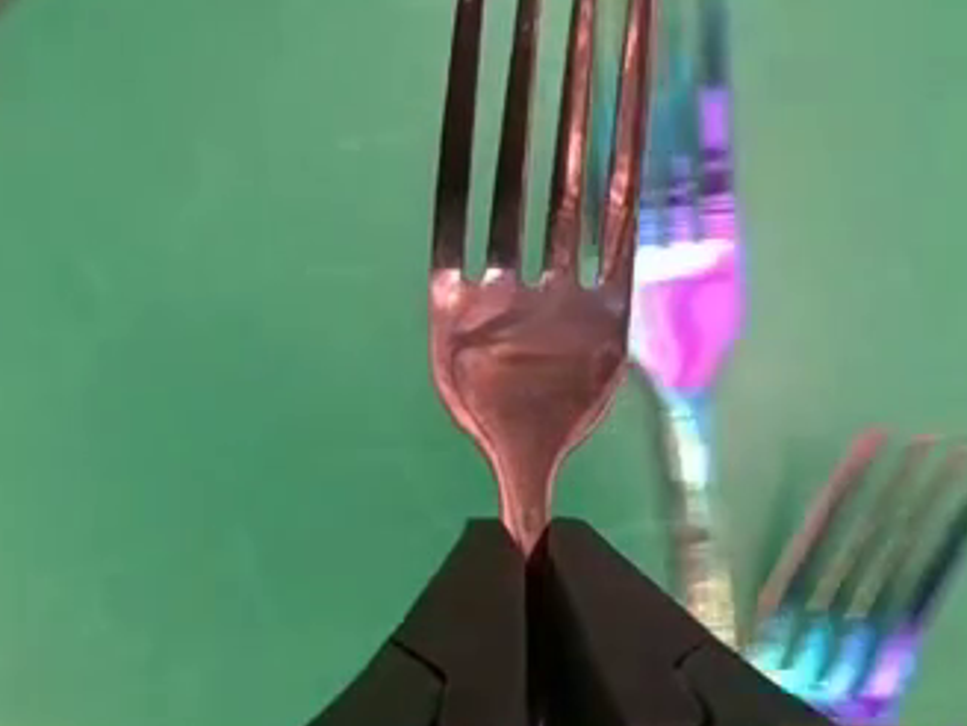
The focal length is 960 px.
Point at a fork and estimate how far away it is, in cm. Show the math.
Pixel: (847, 606)
Endpoints: (802, 525), (943, 593)
Size in pixels = sqrt((943 - 802)^2 + (593 - 525)^2) = 157 px
True size ≈ 2.7 cm
Depth = focal length * true size / size in pixels = 960 * 2.7 / 157 = 16.5 cm
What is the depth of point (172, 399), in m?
0.183
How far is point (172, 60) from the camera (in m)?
0.185
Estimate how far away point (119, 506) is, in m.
0.183
